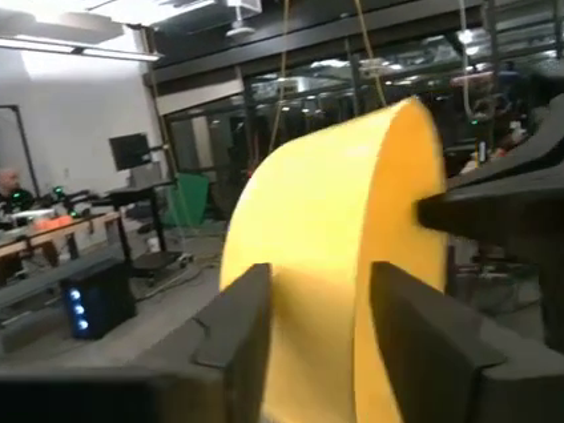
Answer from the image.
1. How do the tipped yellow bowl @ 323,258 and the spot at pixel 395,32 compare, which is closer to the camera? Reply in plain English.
It's the tipped yellow bowl @ 323,258.
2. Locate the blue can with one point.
I'd need a view that shows the blue can, and this one doesn't.
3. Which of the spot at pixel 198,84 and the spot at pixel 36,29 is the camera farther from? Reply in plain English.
I think the spot at pixel 198,84.
